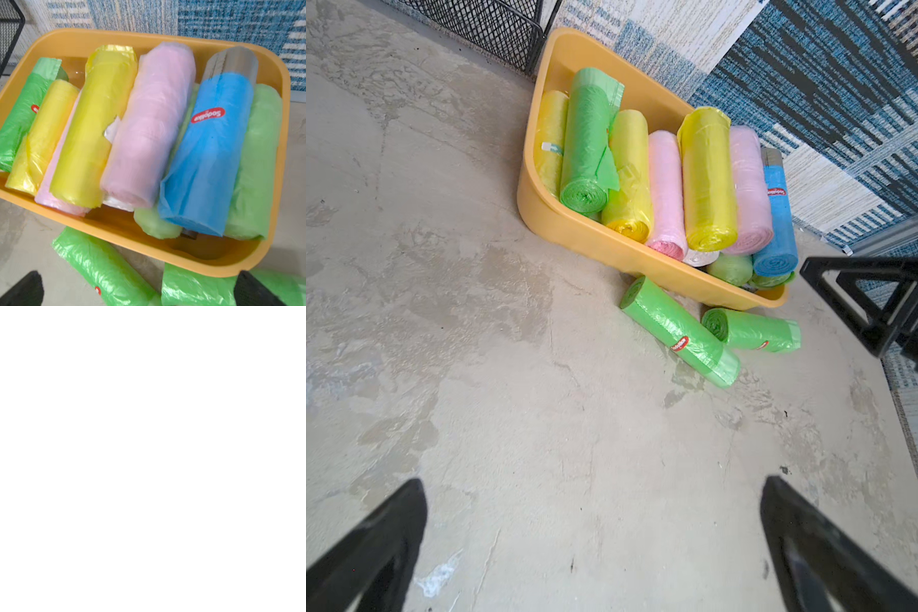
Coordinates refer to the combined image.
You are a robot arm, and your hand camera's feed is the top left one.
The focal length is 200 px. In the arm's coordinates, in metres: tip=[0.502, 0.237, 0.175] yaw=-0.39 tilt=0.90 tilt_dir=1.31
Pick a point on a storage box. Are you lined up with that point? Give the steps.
Storage box: pixel (72, 33)
Where the gripper would land if lowered vertically: (158, 278)
Offset right in the image ~ -0.115 m
Offset up in the image ~ 0.312 m
Image right, in the arm's axes = (cos(yaw), sin(yaw)) = (cos(-0.39), sin(-0.39)) = (0.925, -0.380)
Image up, in the arm's axes = (-sin(yaw), cos(yaw)) = (0.380, 0.925)
Move = offset right * image right + offset up * image up = -0.115 * (0.925, -0.380) + 0.312 * (0.380, 0.925) = (0.012, 0.332) m
Target = tip + move = (0.502, 0.237) + (0.012, 0.332) = (0.514, 0.569) m
Distance to move = sqrt(0.012**2 + 0.332**2) = 0.332 m
Lined up (within 0.02 m)? 0.332 >= 0.02, so no
